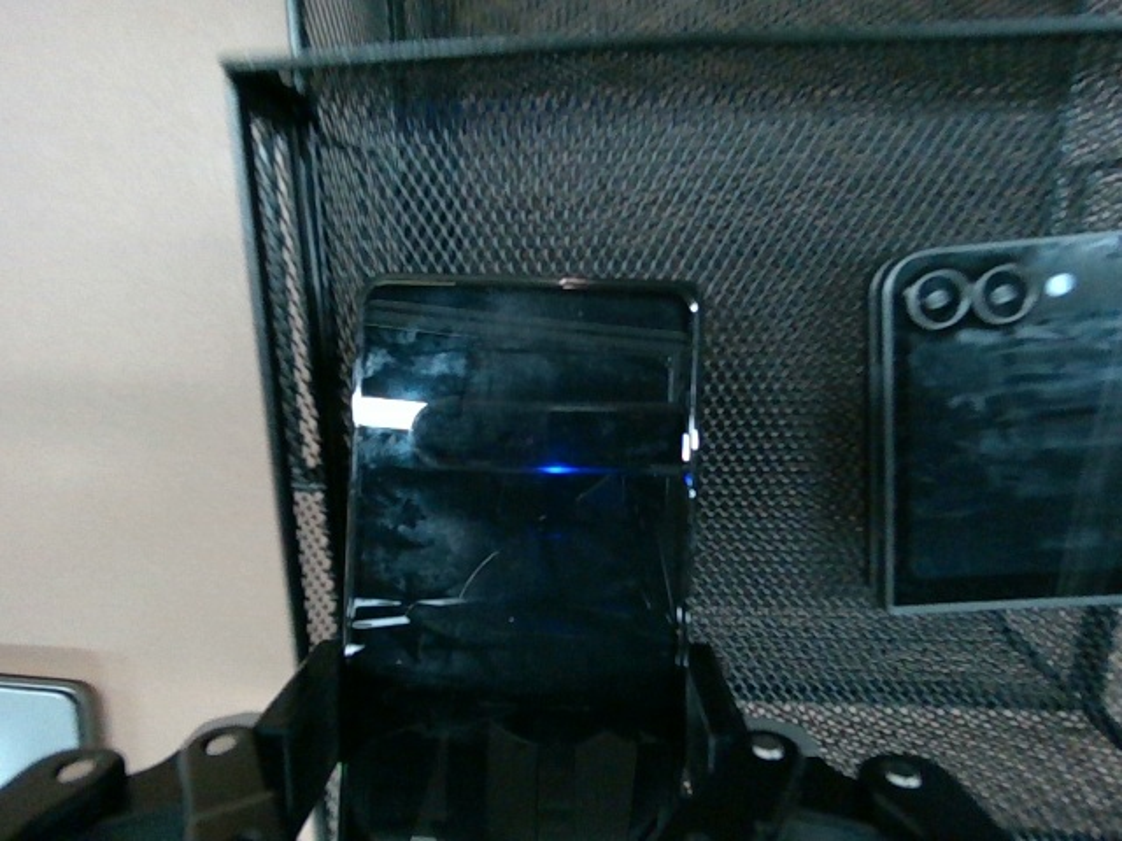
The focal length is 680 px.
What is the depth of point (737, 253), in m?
0.212
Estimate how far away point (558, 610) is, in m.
0.137
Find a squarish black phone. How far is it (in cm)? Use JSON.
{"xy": [1010, 445], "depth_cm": 14.7}
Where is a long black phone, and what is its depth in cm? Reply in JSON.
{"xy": [519, 510], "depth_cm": 13.7}
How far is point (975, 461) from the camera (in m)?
0.149
